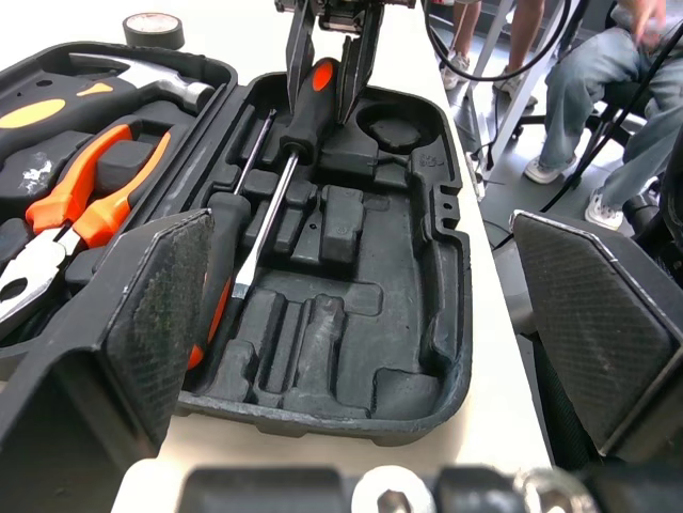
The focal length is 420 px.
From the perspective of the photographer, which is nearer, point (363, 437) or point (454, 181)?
point (363, 437)

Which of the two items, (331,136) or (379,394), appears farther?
(331,136)

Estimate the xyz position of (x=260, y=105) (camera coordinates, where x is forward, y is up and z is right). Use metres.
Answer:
(0.283, 0.102, -0.053)

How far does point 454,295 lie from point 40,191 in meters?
0.206

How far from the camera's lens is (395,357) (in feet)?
0.572

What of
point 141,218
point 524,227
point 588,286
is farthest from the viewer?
point 141,218

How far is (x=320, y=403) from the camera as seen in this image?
15.1cm

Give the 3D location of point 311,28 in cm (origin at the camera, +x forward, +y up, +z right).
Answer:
(25.6, 13.9, -1.8)

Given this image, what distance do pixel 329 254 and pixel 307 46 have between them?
0.457 ft

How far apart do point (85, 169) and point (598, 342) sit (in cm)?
23.6

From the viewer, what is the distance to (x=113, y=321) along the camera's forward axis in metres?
0.058

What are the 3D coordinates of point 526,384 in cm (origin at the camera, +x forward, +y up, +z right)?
(17.8, -5.5, 8.0)

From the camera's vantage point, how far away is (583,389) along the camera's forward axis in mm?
73

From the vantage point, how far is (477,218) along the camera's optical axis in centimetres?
25.9

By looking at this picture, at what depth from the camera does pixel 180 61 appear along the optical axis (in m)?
0.302

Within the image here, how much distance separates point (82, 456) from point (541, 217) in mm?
92

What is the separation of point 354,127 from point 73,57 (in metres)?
0.200

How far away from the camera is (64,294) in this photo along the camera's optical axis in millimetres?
179

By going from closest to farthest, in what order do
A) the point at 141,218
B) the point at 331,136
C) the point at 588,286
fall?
1. the point at 588,286
2. the point at 141,218
3. the point at 331,136

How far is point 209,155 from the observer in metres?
0.230

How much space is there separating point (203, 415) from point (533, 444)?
0.415 feet

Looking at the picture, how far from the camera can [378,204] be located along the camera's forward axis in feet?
0.818

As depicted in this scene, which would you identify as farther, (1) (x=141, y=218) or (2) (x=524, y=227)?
(1) (x=141, y=218)
